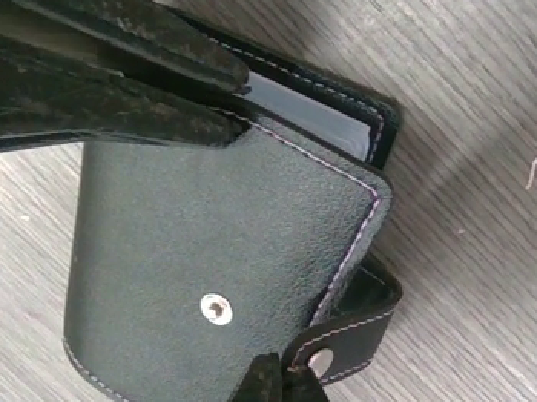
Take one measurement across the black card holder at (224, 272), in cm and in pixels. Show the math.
Physical size: about 8.6 cm
Edges: (81, 188), (392, 311)
Size in the image = sqrt((392 - 81)^2 + (311 - 188)^2) = 334 px
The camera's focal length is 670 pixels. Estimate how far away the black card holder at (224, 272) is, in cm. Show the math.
Distance = focal length * physical size / size in the image = 670 * 8.6 / 334 = 17.3 cm
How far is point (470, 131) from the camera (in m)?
0.14
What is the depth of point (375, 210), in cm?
13.5
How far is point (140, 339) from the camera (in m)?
0.18
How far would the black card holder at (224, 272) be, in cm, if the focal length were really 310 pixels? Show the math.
Distance = focal length * physical size / size in the image = 310 * 8.6 / 334 = 8.0 cm
